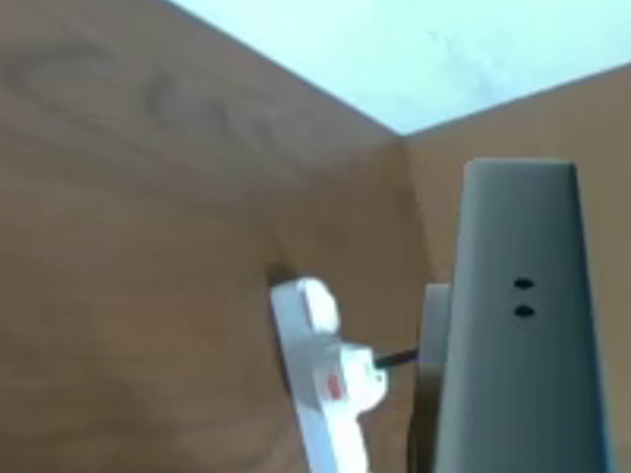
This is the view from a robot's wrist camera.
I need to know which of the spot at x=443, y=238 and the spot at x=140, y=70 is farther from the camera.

That would be the spot at x=443, y=238.

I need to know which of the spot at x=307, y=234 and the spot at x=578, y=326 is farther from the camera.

That would be the spot at x=307, y=234.

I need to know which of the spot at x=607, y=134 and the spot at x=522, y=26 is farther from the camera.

That would be the spot at x=607, y=134.

